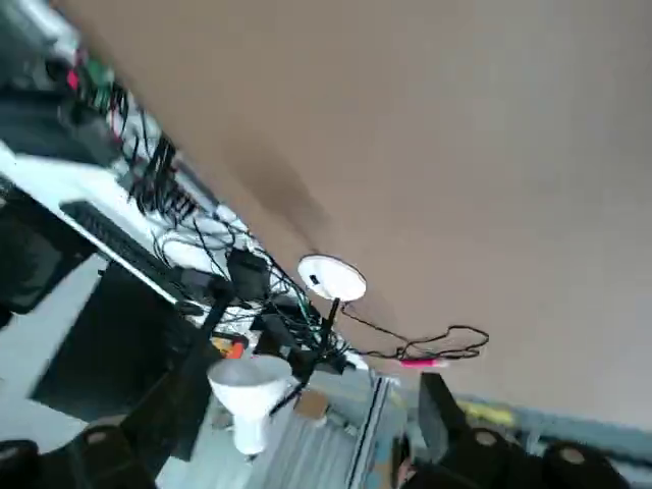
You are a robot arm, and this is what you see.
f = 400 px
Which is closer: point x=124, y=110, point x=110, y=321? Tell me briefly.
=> Looks like point x=124, y=110.
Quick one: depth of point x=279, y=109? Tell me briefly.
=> 19.1 inches or so.
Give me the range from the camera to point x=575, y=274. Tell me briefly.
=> The depth is 20.6 inches.
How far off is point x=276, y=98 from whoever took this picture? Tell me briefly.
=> Somewhere near 18.6 inches.
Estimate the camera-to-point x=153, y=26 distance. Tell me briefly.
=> Roughly 17.9 inches from the viewpoint.
